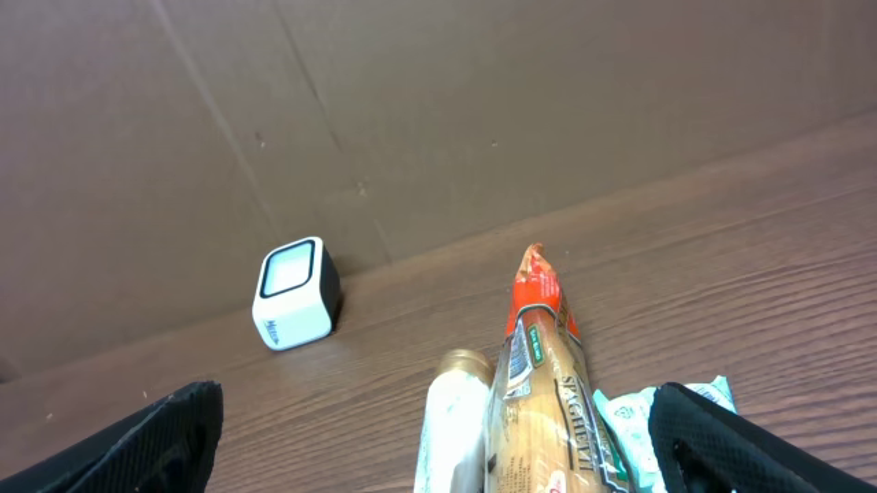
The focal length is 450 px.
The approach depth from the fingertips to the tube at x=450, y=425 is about 13.6 centimetres.
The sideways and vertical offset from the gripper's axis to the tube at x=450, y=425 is 0.9 centimetres to the right and 15.0 centimetres down.
